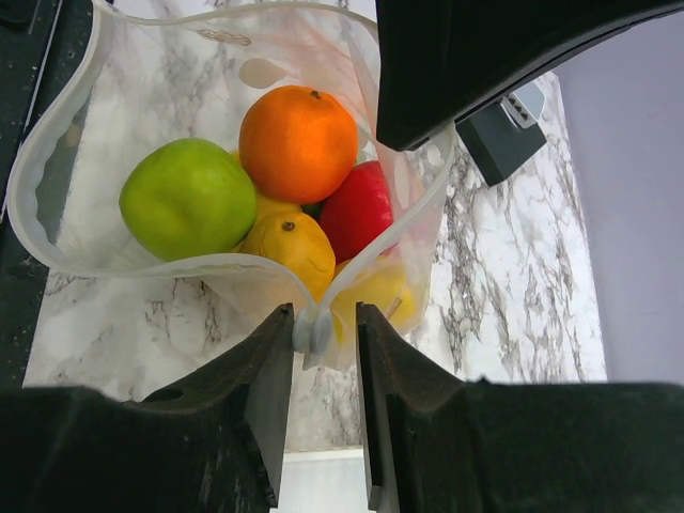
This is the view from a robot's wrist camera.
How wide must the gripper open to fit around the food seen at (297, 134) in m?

0.072 metres

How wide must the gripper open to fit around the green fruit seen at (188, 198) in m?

0.069 metres

